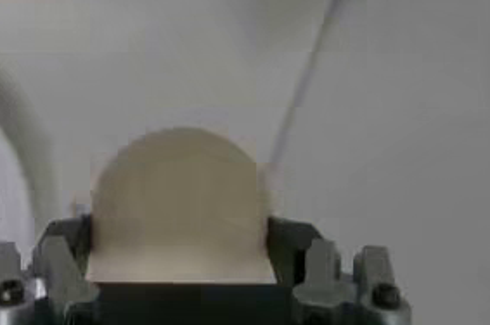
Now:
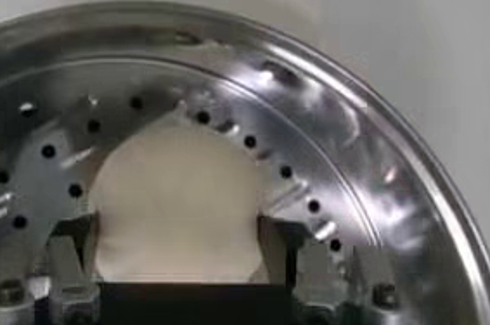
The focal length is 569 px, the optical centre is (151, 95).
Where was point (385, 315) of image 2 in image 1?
on the gripper
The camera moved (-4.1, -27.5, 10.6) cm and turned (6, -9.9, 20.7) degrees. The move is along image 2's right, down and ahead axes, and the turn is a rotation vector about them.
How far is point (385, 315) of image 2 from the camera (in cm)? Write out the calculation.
Match in image 1: it moves with the camera, so can't triangulate
Depth: about 14.6 cm
